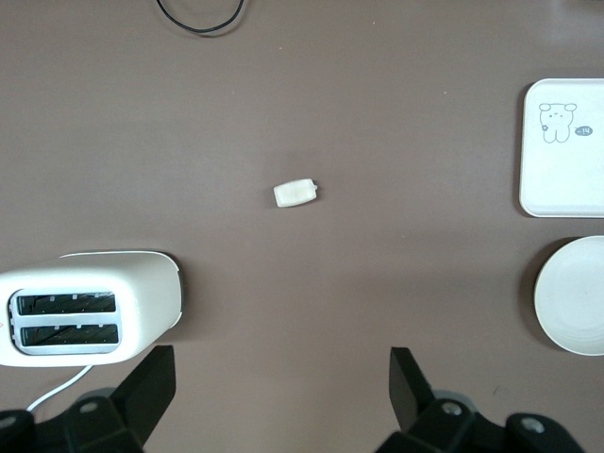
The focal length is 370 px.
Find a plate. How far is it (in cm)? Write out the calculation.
Location: (569, 290)
Edge pixels: (569, 243), (569, 350)
Size in the image = 350 − 243 = 107 px
Actual size ≈ 17.6 cm
Distance = focal length × actual size / size in the image = 370 × 17.6 / 107 = 60.9 cm
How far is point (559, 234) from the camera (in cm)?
60.4
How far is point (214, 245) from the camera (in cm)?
61.3
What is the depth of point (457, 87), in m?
0.586
